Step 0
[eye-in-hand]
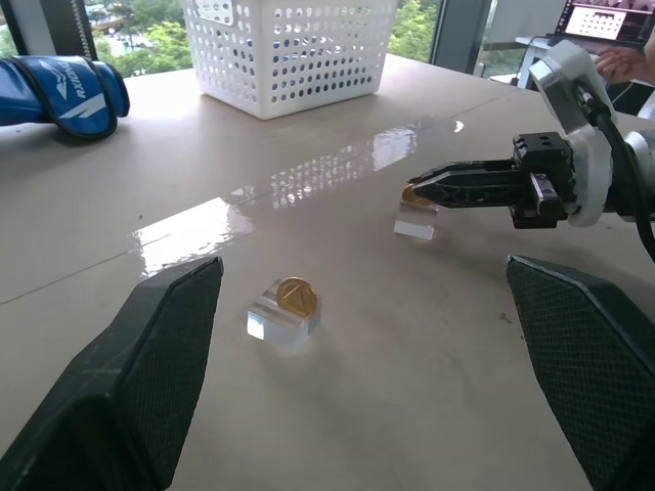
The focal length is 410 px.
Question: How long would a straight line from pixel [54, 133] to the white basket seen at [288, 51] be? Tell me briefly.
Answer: ~26.8 cm

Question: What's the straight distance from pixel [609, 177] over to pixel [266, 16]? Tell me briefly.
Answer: 35.9 cm or so.

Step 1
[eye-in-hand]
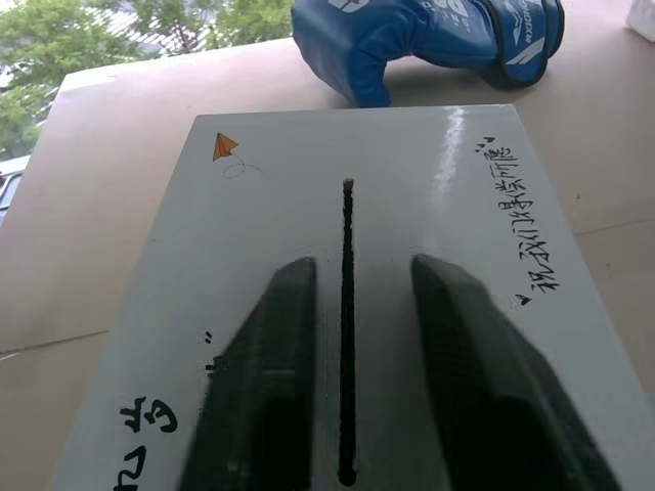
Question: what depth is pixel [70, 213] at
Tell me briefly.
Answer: Close to 30.3 cm.

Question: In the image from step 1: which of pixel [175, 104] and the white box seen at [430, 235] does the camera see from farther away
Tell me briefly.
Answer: Pixel [175, 104] is the more distant one.

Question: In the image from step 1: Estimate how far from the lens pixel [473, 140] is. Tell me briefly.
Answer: About 14.7 cm from the camera.

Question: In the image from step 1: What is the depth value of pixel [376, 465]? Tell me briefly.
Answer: Depth: 8.1 cm.

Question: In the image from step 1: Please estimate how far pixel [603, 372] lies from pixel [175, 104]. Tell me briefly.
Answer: That's roughly 41.8 cm.

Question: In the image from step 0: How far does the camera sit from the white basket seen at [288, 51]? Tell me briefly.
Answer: Roughly 45.4 cm.

